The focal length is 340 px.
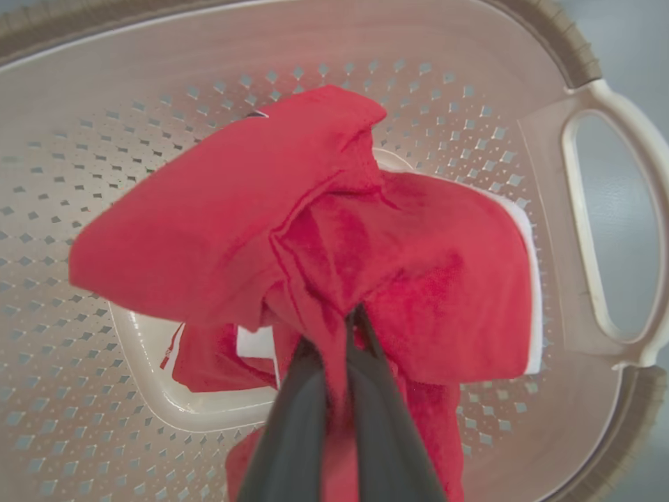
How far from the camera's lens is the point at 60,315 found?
7.62 inches

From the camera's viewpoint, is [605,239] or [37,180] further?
[605,239]

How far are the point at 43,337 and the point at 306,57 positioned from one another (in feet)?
0.65

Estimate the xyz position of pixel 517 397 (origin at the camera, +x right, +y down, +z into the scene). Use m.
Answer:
(0.088, 0.070, 0.162)

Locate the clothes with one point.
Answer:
(308, 224)

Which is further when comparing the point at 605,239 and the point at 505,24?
the point at 605,239

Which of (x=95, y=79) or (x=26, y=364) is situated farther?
(x=26, y=364)

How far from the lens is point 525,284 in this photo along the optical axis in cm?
10.8

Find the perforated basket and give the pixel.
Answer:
(29,208)

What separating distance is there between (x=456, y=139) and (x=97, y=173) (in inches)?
6.68

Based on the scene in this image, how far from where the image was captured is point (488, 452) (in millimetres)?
160

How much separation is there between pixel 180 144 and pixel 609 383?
20.4 centimetres

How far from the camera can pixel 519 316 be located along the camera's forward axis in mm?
108

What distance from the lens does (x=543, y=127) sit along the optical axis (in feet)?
0.40

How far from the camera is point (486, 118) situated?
0.14m

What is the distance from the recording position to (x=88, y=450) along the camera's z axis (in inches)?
7.28

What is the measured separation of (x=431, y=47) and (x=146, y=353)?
239 millimetres

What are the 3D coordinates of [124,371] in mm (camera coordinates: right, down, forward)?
(-135, 78, 219)

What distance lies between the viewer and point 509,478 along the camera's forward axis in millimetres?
144
